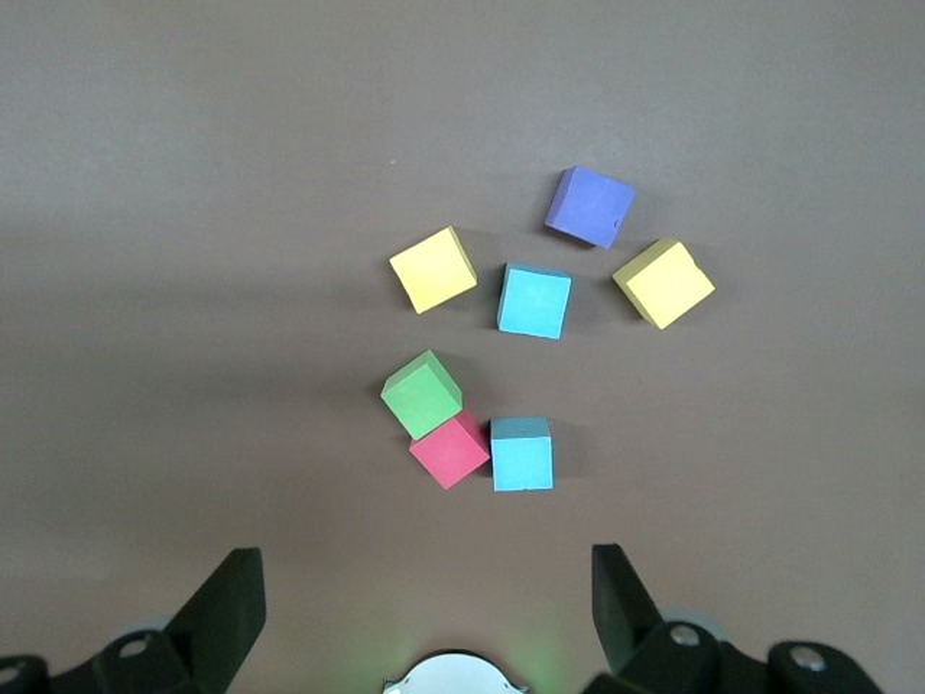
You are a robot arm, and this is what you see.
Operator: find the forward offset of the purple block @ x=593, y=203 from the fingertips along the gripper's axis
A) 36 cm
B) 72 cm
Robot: A
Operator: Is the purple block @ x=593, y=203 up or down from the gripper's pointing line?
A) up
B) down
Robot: A
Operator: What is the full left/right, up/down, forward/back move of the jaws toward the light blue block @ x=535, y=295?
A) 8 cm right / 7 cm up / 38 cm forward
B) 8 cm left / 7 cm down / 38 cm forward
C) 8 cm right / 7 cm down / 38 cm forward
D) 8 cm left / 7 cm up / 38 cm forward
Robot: A
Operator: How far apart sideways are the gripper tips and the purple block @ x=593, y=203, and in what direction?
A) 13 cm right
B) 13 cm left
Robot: A
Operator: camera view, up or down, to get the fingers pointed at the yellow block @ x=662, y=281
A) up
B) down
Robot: A
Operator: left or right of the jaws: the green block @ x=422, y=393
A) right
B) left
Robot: B
